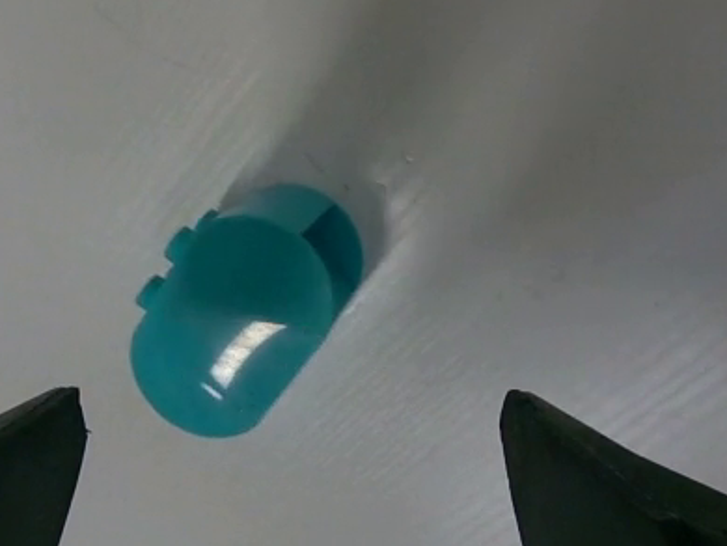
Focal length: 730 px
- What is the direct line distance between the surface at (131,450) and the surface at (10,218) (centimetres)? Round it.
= 8
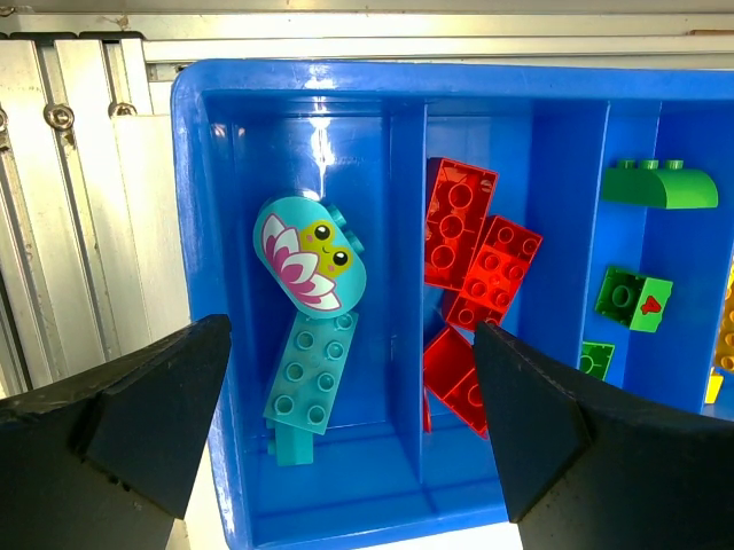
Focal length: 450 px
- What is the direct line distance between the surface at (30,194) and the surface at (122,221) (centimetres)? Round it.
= 5
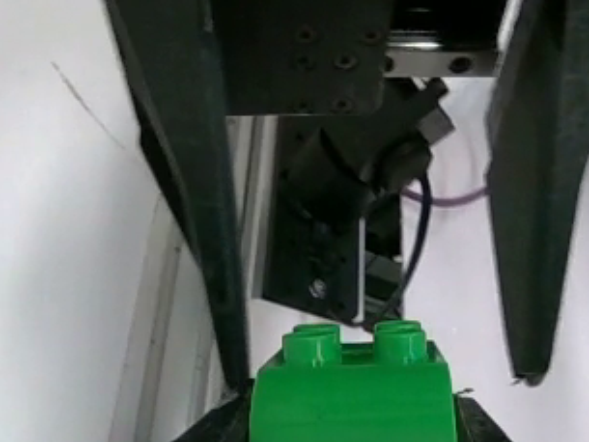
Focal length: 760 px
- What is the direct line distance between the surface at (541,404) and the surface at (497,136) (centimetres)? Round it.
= 46
